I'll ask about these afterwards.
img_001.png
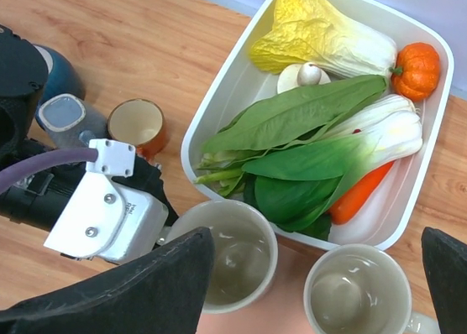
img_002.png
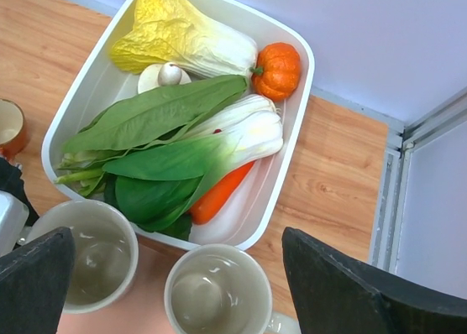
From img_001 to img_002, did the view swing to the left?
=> no
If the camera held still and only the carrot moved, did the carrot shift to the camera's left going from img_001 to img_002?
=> yes
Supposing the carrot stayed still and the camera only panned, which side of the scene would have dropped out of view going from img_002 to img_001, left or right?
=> right
